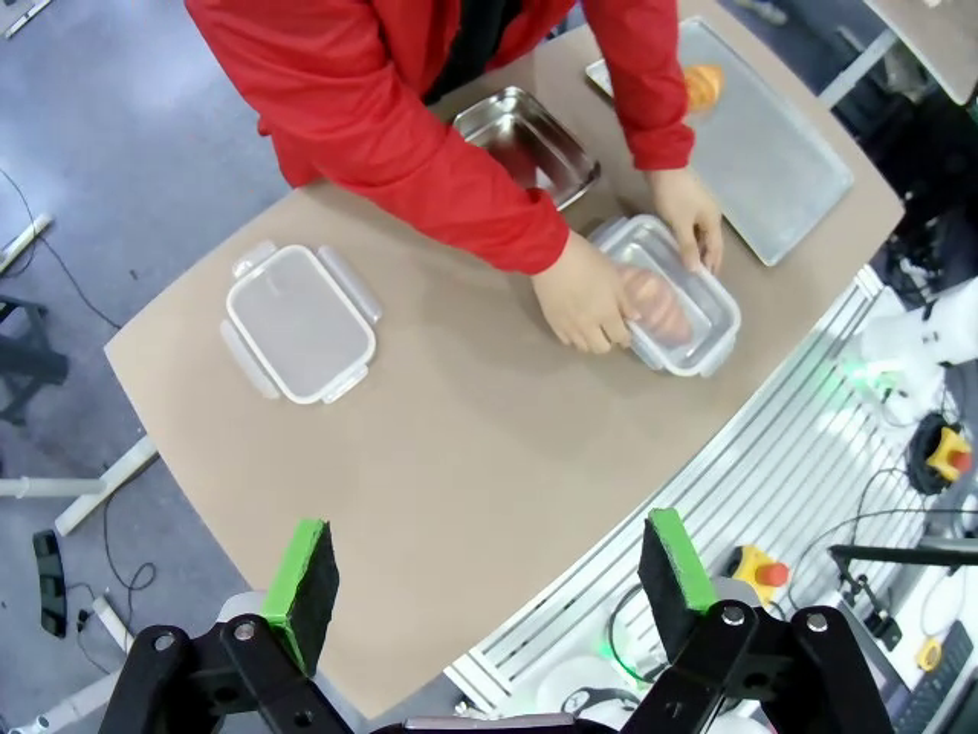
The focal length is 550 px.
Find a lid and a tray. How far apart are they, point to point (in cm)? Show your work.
Lid: at (297, 320), depth ~ 64.8 cm
Tray: at (508, 123), depth ~ 72.4 cm
Difference across the image ~ 38.8 cm
Depth difference = 72.4 - 64.8 = 7.6 cm
Distance = sqrt(difference across the image**2 + depth difference**2) = sqrt(38.8**2 + 7.6**2) = 39.5 cm
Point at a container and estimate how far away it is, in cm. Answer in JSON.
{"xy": [639, 240], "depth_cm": 69.4}
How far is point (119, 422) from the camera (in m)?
1.407
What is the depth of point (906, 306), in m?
1.744
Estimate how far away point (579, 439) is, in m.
0.658
